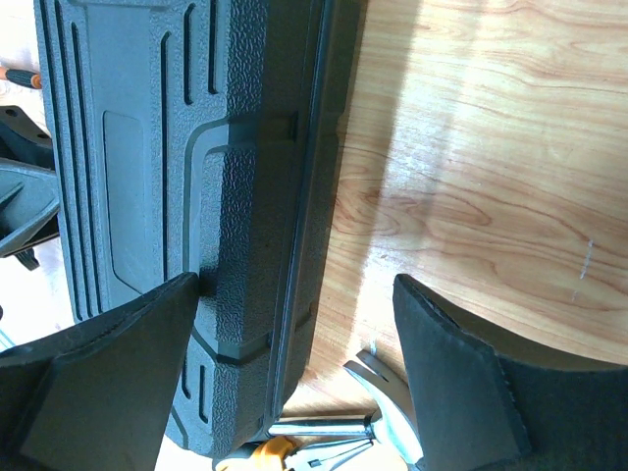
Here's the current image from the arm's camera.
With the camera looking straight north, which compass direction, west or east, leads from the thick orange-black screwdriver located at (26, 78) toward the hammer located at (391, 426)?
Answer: east
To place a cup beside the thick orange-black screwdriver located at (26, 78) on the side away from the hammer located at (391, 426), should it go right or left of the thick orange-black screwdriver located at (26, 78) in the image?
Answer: left
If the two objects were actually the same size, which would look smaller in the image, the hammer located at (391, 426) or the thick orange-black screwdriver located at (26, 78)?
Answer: the thick orange-black screwdriver
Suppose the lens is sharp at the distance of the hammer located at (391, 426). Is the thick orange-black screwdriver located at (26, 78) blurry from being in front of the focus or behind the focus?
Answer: behind the focus
